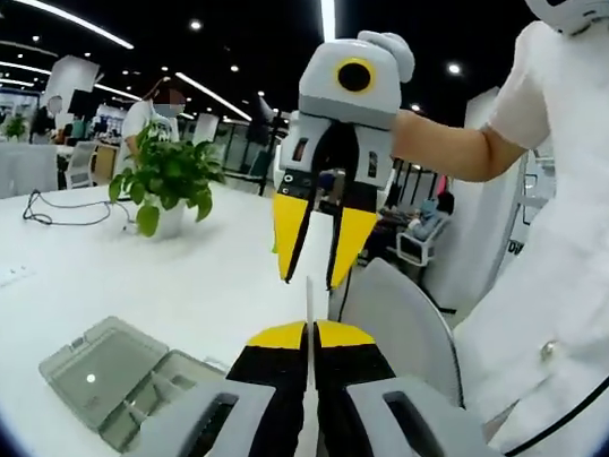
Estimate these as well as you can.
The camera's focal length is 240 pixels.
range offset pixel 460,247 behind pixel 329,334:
192 cm.
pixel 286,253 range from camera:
13 cm.
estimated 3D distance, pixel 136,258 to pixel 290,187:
51 cm.
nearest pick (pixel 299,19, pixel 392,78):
Pixel 392,78.
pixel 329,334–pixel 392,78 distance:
16 cm.
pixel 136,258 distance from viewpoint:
46 cm.
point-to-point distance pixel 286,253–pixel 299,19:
344 cm.
